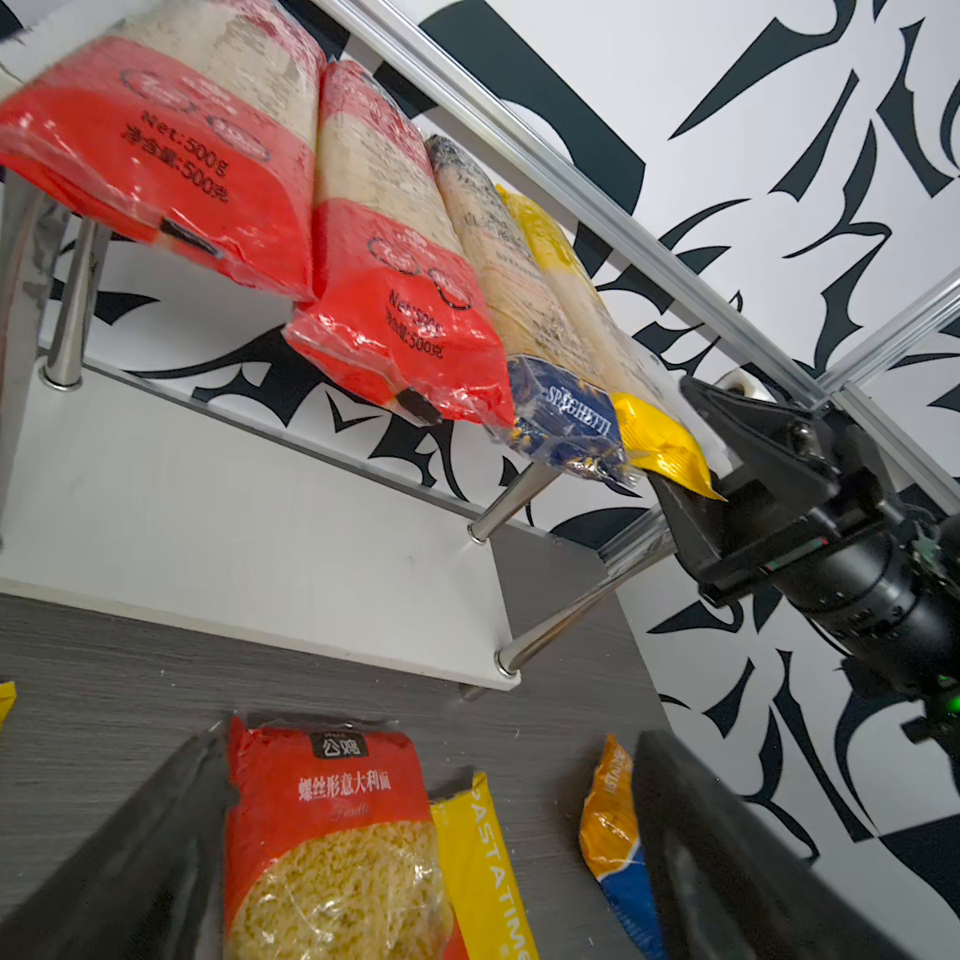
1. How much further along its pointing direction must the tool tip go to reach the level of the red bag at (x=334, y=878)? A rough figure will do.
15cm
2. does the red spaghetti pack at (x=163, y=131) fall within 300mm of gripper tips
yes
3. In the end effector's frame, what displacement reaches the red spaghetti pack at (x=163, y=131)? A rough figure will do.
left by 7cm; up by 10cm; forward by 11cm
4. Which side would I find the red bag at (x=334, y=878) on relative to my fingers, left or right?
left
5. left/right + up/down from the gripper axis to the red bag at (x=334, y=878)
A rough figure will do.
left by 6cm; down by 32cm
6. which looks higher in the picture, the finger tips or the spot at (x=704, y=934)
the finger tips
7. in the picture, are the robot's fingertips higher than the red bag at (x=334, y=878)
yes
